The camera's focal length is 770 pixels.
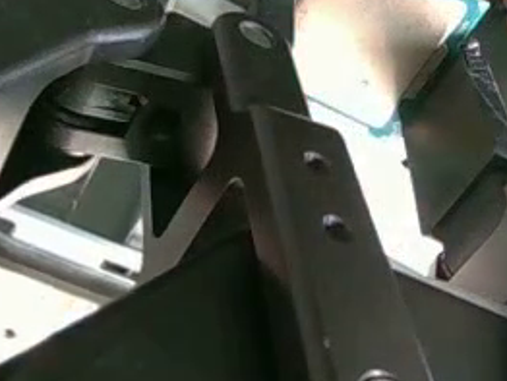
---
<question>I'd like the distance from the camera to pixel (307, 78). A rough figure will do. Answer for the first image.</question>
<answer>roughly 15cm</answer>
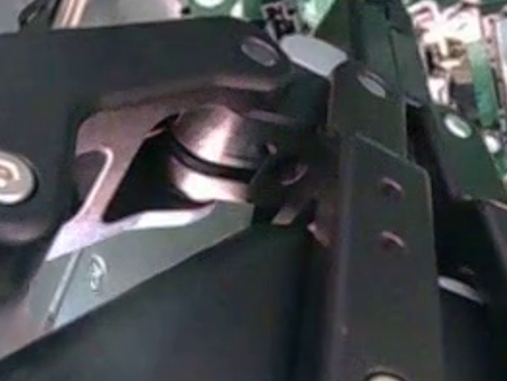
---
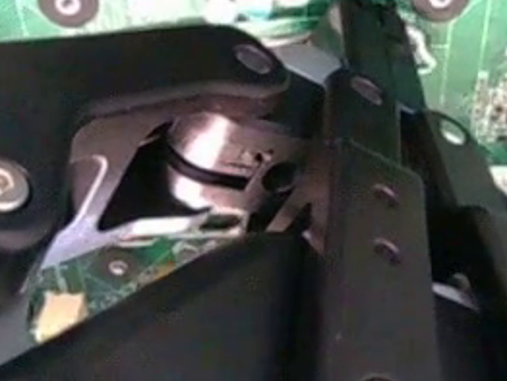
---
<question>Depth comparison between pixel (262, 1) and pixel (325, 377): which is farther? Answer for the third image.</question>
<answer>pixel (262, 1)</answer>
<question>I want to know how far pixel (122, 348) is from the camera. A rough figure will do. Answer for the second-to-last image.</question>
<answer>roughly 7cm</answer>
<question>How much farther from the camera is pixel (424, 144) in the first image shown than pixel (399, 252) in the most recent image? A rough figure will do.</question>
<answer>6cm</answer>
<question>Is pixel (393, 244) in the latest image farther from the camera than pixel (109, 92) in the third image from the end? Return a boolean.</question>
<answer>false</answer>
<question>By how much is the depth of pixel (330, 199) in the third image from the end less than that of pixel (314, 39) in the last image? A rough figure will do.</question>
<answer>6cm</answer>
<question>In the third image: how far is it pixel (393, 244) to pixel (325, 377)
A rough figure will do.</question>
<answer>roughly 2cm</answer>
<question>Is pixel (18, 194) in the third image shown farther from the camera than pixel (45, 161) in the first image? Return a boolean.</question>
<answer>false</answer>
